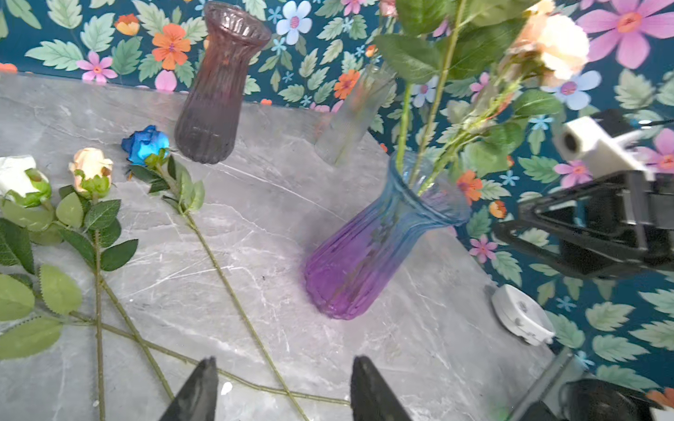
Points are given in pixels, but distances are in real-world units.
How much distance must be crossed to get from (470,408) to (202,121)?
0.558 m

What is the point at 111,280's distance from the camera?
12.56 inches

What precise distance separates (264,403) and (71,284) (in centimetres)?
23.3

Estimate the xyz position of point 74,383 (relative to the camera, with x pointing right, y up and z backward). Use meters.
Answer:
(-0.236, -0.146, -0.252)

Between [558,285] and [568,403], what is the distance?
13.32 inches

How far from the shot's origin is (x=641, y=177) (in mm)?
289

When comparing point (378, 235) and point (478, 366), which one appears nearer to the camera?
point (378, 235)

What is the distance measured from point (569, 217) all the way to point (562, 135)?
79 millimetres

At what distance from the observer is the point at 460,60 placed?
260mm

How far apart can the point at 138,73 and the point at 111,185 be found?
281 mm

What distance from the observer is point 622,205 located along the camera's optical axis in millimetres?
290

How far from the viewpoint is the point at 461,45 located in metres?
0.255

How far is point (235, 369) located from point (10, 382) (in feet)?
0.647

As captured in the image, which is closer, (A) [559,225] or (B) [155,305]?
(A) [559,225]

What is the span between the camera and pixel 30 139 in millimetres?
360

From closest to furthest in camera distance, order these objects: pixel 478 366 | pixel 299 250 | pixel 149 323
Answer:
pixel 149 323 < pixel 299 250 < pixel 478 366

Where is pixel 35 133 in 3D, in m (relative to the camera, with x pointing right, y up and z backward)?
(-0.420, 0.101, -0.369)

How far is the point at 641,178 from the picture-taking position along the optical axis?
28.9 cm

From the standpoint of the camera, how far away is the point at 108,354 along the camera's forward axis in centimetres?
27.8

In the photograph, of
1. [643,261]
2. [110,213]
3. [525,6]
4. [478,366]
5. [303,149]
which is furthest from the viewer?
[303,149]

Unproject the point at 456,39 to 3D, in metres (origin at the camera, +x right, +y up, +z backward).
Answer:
(0.088, 0.122, -0.249)

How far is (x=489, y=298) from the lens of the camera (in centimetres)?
70.1

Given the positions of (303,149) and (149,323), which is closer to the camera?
(149,323)
